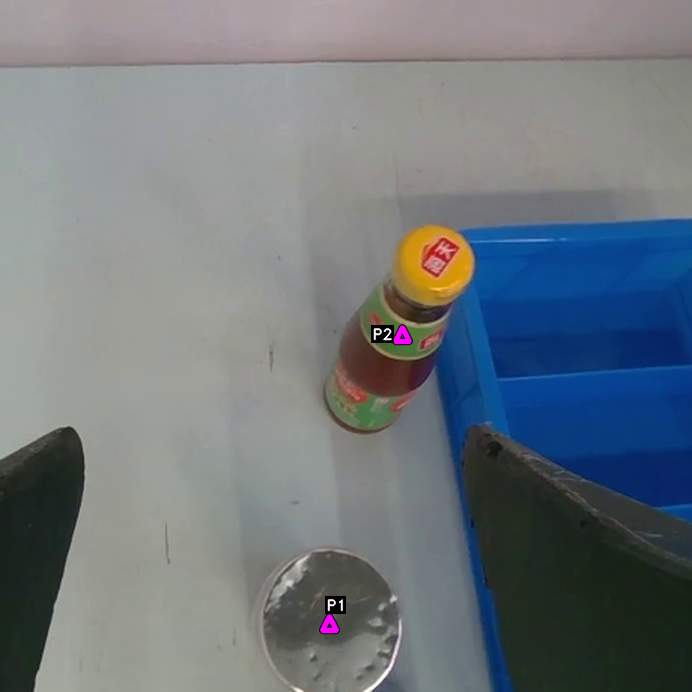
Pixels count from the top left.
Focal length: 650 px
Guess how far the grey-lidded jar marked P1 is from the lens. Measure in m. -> 0.250
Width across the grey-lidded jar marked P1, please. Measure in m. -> 0.057
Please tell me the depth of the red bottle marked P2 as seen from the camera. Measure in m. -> 0.300
